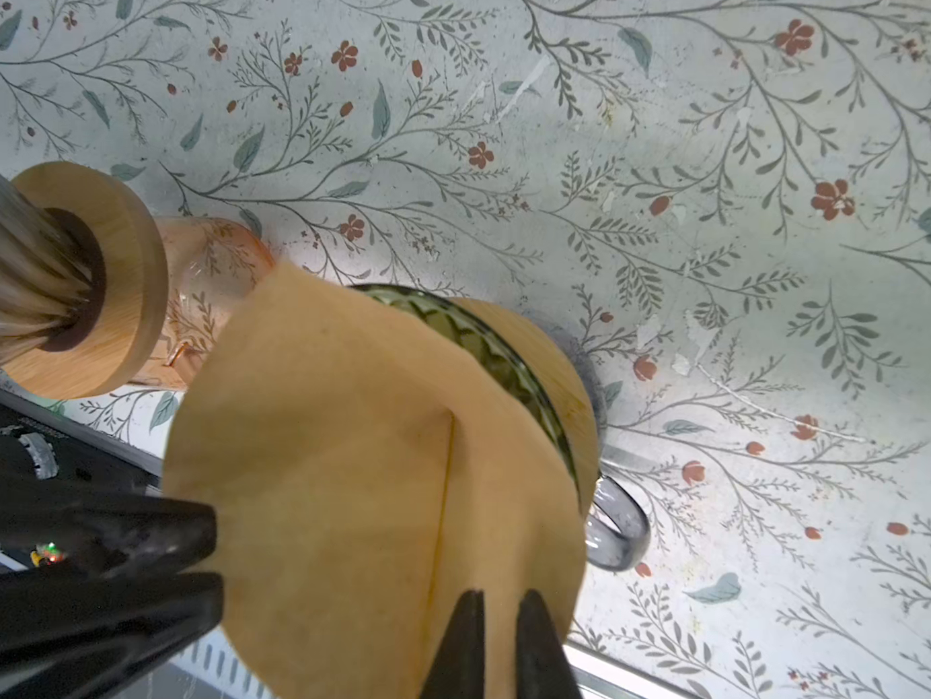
To be level with the wooden collar located at x=81, y=278, the gripper must still advance 127 millimetres.
In the left-right direction, the wooden collar located at x=81, y=278 is displaced from the claw by 177 millimetres to the left.
In the wrist camera image, the vertical offset of the wooden collar located at x=81, y=278 from the gripper's pointing line is 29 millimetres up.
